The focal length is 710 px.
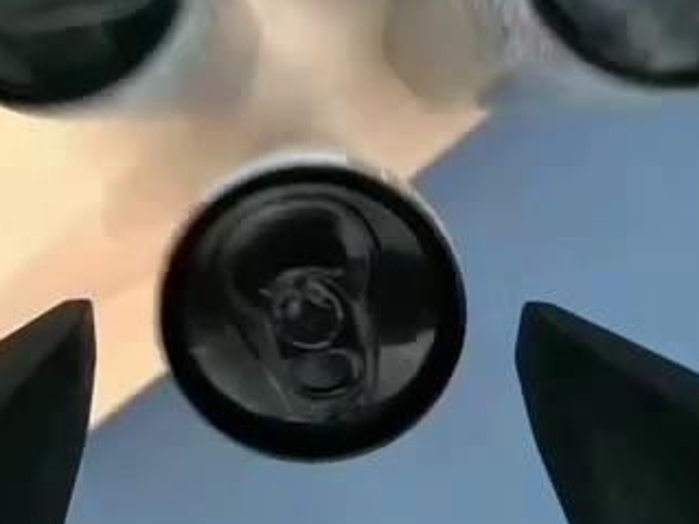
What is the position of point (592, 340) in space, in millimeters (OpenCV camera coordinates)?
(30, 10, 97)

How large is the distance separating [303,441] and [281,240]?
3.8 cm

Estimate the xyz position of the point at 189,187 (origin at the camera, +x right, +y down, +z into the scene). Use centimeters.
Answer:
(-6.4, -2.9, 27.5)

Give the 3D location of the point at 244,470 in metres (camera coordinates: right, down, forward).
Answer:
(-0.052, 0.100, 0.346)

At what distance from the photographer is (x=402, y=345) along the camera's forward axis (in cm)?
13.2

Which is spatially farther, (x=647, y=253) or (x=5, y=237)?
(x=647, y=253)

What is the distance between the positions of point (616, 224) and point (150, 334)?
211 mm

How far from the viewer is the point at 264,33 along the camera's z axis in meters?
0.263

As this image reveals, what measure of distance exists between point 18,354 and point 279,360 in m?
0.057

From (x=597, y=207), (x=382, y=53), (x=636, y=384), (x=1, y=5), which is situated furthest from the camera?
(x=597, y=207)

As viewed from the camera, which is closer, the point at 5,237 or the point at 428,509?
the point at 5,237

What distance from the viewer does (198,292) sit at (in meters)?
0.126

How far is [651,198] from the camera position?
13.22 inches

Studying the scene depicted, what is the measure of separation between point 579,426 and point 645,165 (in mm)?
264

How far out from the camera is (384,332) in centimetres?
13.1

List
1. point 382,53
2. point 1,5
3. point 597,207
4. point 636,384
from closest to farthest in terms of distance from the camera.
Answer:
1. point 636,384
2. point 1,5
3. point 382,53
4. point 597,207

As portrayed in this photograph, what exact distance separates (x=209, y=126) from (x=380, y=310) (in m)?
0.164

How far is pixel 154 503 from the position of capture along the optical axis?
34.6 centimetres

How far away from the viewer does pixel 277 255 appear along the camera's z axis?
4.97 inches

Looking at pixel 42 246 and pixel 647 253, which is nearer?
pixel 42 246

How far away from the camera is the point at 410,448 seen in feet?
1.151

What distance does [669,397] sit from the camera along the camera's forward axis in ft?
0.268

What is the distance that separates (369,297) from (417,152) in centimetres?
15.8
